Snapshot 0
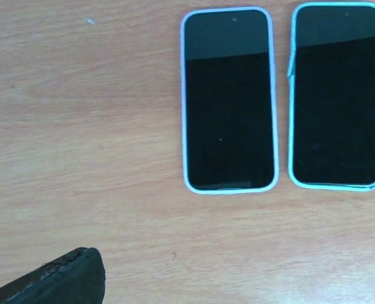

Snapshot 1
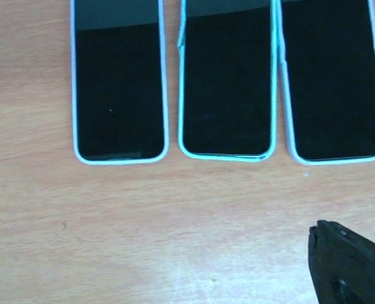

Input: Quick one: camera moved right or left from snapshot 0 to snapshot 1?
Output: Right.
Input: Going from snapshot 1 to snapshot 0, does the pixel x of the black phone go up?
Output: Yes.
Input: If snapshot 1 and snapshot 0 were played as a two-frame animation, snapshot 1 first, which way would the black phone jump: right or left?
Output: Right.
